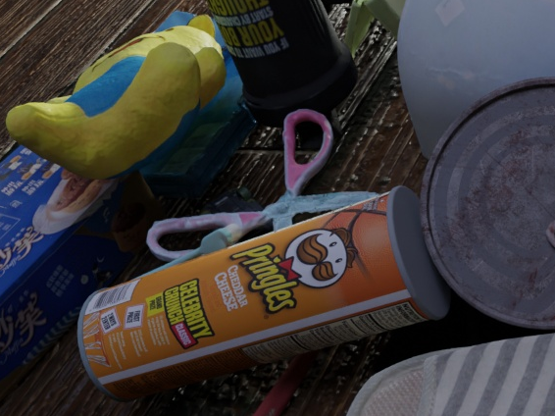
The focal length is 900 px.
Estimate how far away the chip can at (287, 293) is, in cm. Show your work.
Opposite edges: (83, 366), (426, 251)
True span across the line of sight ~ 21.4 cm
Span in the image = sqrt((426 - 83)**2 + (366 - 251)**2) = 362 px
Distance from the camera = focal length * true span / span in the image = 900 * 21.4 / 362 = 53.2 cm
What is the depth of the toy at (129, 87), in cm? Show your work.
Opposite edges: (15, 141), (215, 29)
True span across the line of sight ~ 17.8 cm
Span in the image = sqrt((215 - 15)**2 + (141 - 29)**2) = 229 px
Distance from the camera = focal length * true span / span in the image = 900 * 17.8 / 229 = 70.0 cm
